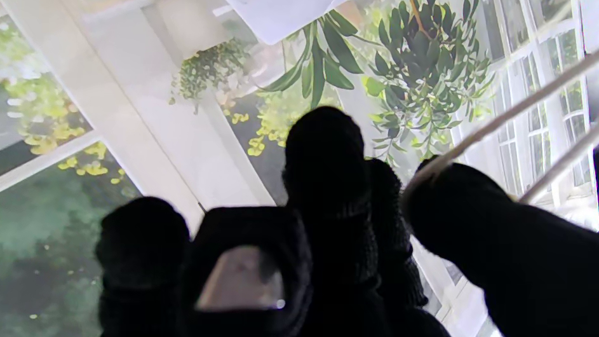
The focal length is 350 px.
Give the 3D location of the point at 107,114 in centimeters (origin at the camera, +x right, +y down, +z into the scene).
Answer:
(-20.9, -5.9, 38.8)

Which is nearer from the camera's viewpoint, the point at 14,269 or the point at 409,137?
the point at 14,269

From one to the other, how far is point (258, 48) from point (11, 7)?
0.839 feet

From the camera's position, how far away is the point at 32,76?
35.3cm

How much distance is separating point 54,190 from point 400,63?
53.5cm

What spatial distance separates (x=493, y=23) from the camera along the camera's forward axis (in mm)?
738

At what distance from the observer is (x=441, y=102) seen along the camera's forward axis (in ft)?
2.213

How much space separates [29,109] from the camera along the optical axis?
354 millimetres

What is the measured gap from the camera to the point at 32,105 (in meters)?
0.355

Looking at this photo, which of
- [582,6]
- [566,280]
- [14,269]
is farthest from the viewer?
[582,6]

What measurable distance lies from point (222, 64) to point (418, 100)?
14.70 inches

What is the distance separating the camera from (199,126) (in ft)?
1.446

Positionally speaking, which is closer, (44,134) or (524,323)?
(524,323)

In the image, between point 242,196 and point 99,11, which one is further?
point 242,196

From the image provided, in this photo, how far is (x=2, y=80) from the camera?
13.49 inches

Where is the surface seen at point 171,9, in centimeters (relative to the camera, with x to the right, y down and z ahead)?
(-14.7, -18.2, 41.2)

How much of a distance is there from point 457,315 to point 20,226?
73.1cm

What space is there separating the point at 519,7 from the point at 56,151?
0.923 metres

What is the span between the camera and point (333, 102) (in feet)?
1.787

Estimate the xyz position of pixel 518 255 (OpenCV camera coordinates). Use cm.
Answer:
(4.2, 1.7, 6.4)

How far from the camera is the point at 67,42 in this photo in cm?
36.6

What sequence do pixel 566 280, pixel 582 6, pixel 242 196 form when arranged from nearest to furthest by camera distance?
1. pixel 566 280
2. pixel 242 196
3. pixel 582 6
